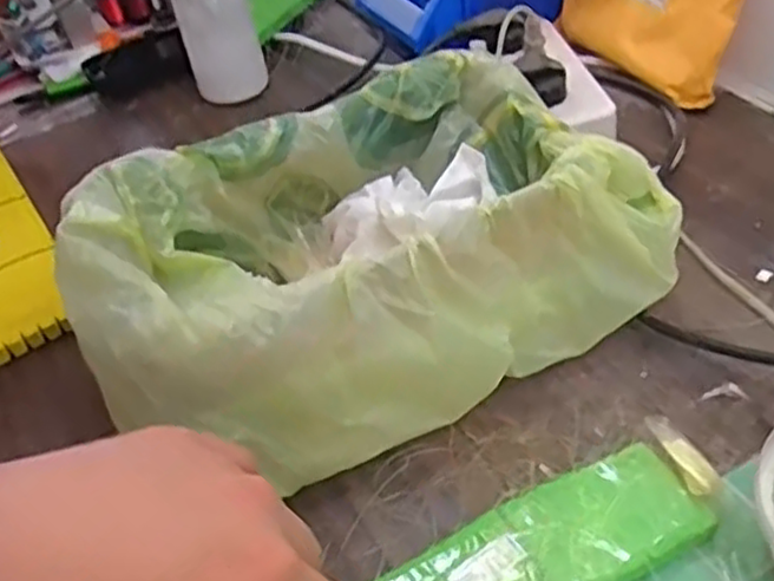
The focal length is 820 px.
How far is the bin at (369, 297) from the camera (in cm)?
44.6
